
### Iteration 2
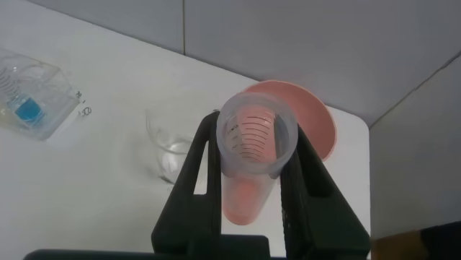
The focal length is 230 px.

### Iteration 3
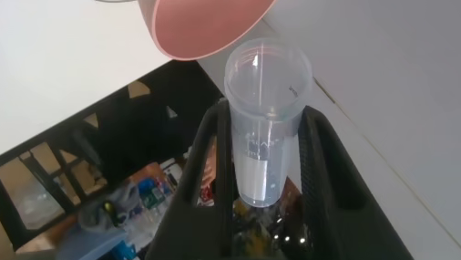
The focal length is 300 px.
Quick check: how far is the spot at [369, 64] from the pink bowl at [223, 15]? 7.1 inches
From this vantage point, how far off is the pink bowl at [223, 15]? 12.6 inches
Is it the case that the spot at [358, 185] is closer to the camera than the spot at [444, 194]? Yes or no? yes
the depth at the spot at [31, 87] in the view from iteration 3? 11.9 inches
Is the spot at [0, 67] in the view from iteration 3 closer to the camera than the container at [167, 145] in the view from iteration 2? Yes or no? yes
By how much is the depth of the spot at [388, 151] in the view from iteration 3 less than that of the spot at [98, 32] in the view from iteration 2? 3.0 inches
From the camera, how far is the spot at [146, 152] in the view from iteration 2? 13.8 inches
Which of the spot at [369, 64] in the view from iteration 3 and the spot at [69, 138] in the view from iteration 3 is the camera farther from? the spot at [69, 138] in the view from iteration 3
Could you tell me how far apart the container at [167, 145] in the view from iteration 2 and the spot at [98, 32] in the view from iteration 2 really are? 11.9 inches
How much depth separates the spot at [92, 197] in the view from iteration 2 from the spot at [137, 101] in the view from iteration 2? 3.6 inches
